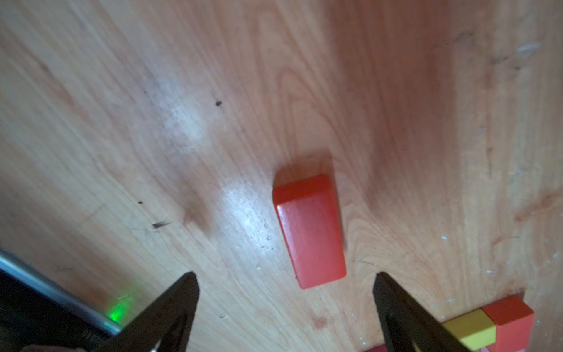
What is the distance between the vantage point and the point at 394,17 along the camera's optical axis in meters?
0.077

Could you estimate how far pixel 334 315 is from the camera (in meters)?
0.153

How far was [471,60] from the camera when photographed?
0.086 m

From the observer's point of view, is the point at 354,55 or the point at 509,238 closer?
the point at 354,55

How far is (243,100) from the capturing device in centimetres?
8.3

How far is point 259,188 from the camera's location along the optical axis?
10.1 centimetres

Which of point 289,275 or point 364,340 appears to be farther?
point 364,340

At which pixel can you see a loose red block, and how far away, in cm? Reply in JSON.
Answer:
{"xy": [310, 231], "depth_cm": 9.8}

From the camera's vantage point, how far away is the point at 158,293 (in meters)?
0.123

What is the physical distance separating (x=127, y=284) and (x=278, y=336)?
11.3 cm

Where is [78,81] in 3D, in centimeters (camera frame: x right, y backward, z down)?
(-7.8, -7.4, -3.2)

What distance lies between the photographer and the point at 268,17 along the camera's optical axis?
0.072m

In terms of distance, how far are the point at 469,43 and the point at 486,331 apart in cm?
21.5

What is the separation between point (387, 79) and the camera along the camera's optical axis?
0.086 meters

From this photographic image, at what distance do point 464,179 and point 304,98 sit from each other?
10.4 cm

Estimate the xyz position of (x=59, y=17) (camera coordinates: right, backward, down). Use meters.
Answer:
(-0.076, -0.066, -0.048)

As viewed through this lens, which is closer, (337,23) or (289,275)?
(337,23)

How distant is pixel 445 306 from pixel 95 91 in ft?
0.871
